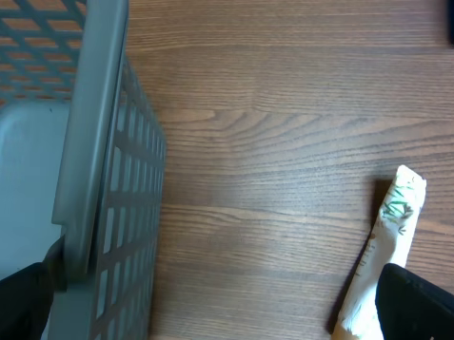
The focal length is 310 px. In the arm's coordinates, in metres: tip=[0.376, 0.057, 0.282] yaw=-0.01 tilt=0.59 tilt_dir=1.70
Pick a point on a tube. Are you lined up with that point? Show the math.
Tube: at (390, 240)
Going straight down, the gripper lands at: (229, 228)
Error right in the picture ≈ 0.173 m
Error up in the picture ≈ -0.009 m
Picture right, in the arm's axes = (cos(yaw), sin(yaw)) = (cos(-0.01), sin(-0.01)) = (1.000, -0.010)
Picture up, in the arm's axes = (-sin(yaw), cos(yaw)) = (0.010, 1.000)
Move = error right · picture right + error up · picture up = 0.173 · (1.000, -0.010) + (-0.009) · (0.010, 1.000) = (0.173, -0.011) m
Target = tip + move = (0.376, 0.057) + (0.173, -0.011) = (0.549, 0.046) m
Distance to move = √(0.173² + (-0.011)²) = 0.173 m
Lined up (within 0.02 m)? 0.173 ≥ 0.02, so no
